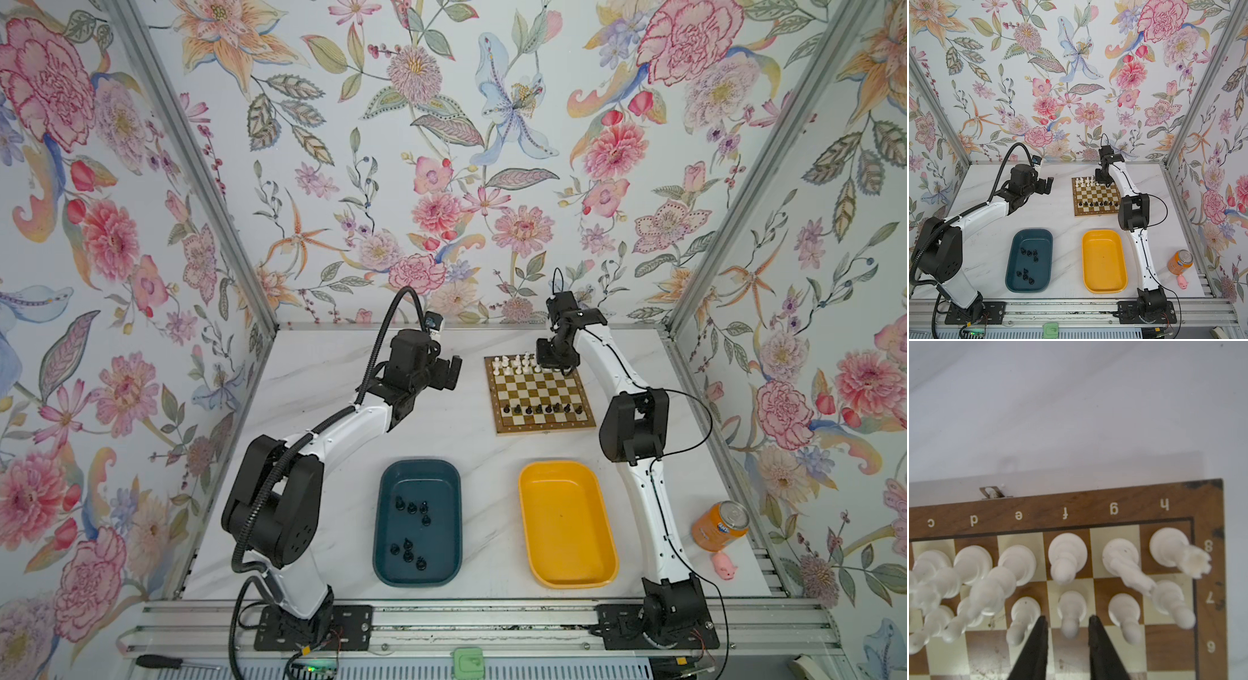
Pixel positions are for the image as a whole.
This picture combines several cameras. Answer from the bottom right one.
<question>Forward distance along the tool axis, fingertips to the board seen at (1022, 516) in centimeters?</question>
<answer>3.5</answer>
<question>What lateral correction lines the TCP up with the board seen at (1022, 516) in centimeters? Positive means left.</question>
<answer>2.2</answer>
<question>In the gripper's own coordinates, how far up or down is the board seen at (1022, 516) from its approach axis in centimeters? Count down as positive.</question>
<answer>-3.7</answer>
